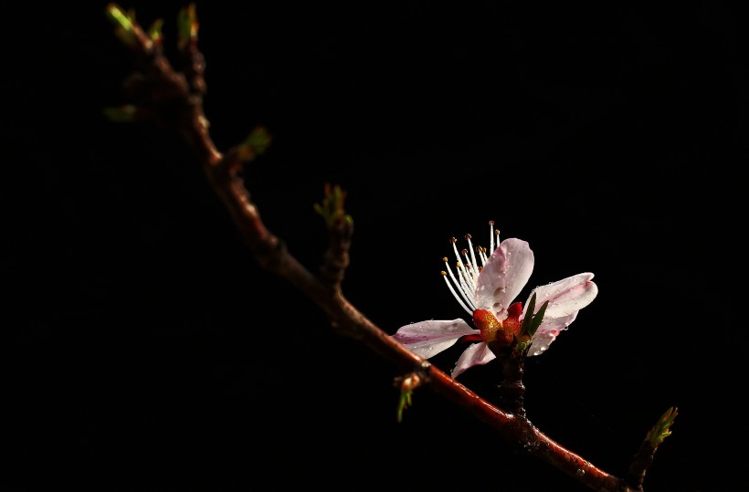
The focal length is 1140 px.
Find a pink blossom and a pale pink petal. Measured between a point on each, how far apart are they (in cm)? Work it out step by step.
Pink blossom: pixel (497, 302), depth ≈ 17.3 cm
Pale pink petal: pixel (432, 336), depth ≈ 17.4 cm
Gap across the image ≈ 1.1 cm
Depth gap = 17.4 − 17.3 = 0.1 cm
Distance = √(gap across the image² + depth gap²) = √(1.1² + 0.1²) = 1.1 cm
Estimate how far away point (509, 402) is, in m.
0.166
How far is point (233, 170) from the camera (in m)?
0.131
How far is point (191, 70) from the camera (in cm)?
12.9
